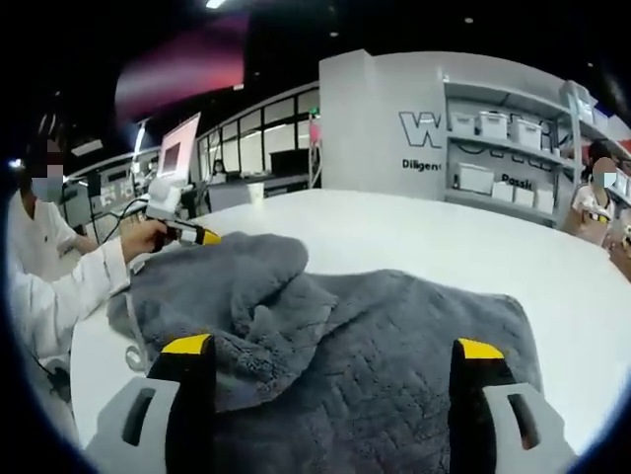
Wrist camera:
(1) Does the towel at <393, 347> lie farther from the camera than the spot at <261, 379>?
Solution: Yes
(2) How far does the camera sit from the spot at <356, 103>? Roughly is fine. Write numbers in words.
Solution: Ninety-one inches
(3) When you look at this photo, can you tell me which of the two, the spot at <408, 94> or the spot at <345, 91>, is positioned farther away from the camera that took it?
Solution: The spot at <345, 91>
(4) Tell me the distance from the camera to the spot at <304, 219>. Roughly is fine. Write numbers in words.
Solution: Twenty-two inches
(5) What's the depth to the spot at <173, 307>? Roughly is fine. Write numbers in words.
Solution: Eight inches
(6) Distance of the spot at <170, 355> from camera < 1 inch?
Solution: No
